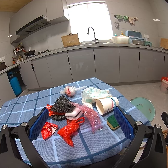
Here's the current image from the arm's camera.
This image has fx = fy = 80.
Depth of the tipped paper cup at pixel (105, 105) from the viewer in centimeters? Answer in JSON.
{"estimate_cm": 29.5}
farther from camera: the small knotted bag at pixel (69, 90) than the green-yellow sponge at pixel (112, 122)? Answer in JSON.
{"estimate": true}
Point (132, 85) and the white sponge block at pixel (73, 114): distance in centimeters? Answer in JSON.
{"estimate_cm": 145.1}
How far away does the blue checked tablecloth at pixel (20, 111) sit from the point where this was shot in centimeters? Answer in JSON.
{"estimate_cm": 36.2}
